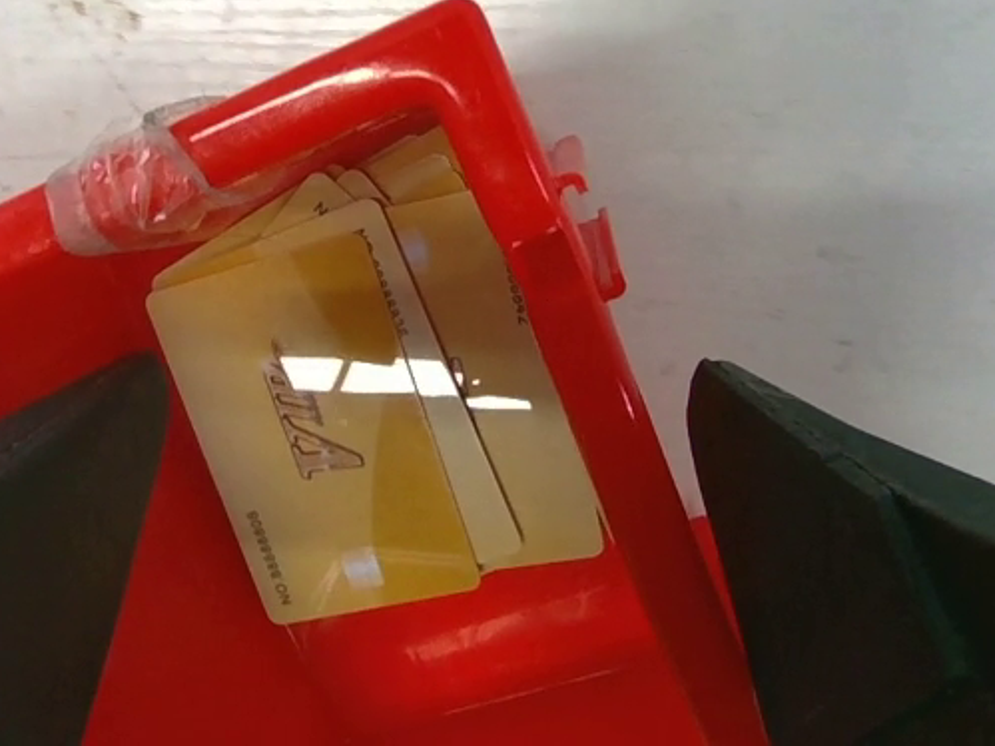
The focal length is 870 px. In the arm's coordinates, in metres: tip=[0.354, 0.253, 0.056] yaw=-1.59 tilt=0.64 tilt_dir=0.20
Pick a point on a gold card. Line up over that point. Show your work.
Gold card: at (276, 326)
Spot straight below the gripper: (424, 371)
Offset right in the picture ≈ -0.025 m
Offset up in the picture ≈ 0.009 m
Picture right, in the arm's axes = (cos(yaw), sin(yaw)) = (cos(-1.59), sin(-1.59)) = (-0.019, -1.000)
Picture up, in the arm's axes = (-sin(yaw), cos(yaw)) = (1.000, -0.019)
Move = offset right × picture right + offset up × picture up = -0.025 × (-0.019, -1.000) + 0.009 × (1.000, -0.019) = (0.009, 0.025) m
New position = tip + move = (0.354, 0.253) + (0.009, 0.025) = (0.363, 0.278) m
Length of the move = √(0.009² + 0.025²) = 0.027 m
Lined up already (within 0.02 m)? 0.027 ≥ 0.02, so no
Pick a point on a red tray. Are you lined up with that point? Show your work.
Red tray: at (587, 651)
Spot straight below the gripper: (424, 371)
Offset right in the picture ≈ 0.031 m
Offset up in the picture ≈ -0.078 m
Picture right, in the arm's axes = (cos(yaw), sin(yaw)) = (cos(-1.59), sin(-1.59)) = (-0.019, -1.000)
Picture up, in the arm's axes = (-sin(yaw), cos(yaw)) = (1.000, -0.019)
Move = offset right × picture right + offset up × picture up = 0.031 × (-0.019, -1.000) + (-0.078) × (1.000, -0.019) = (-0.079, -0.030) m
New position = tip + move = (0.354, 0.253) + (-0.079, -0.030) = (0.275, 0.223) m
Length of the move = √((-0.079)² + (-0.030)²) = 0.085 m
Lined up (within 0.02 m)? 0.085 ≥ 0.02, so no
